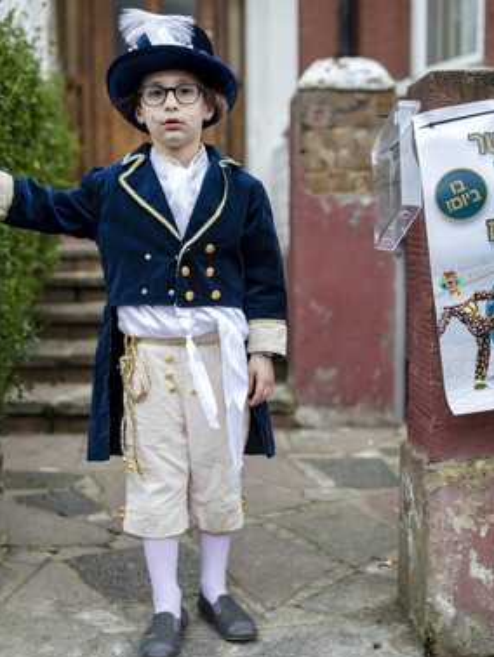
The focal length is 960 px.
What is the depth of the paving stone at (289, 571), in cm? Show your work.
Edge pixels: (234, 536), (309, 584)
Real size ≈ 31.9 cm
Size in pixels = √((309 - 234)² + (584 - 536)²) = 89 px
Depth = focal length · real size / size in pixels = 960 · 31.9 / 89 = 344.1 cm
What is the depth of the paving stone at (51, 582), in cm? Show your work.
Edge pixels: (9, 599), (104, 599)
Real size ≈ 31.6 cm
Size in pixels = 104 - 9 = 95 px
Depth = focal length · real size / size in pixels = 960 · 31.6 / 95 = 319.3 cm
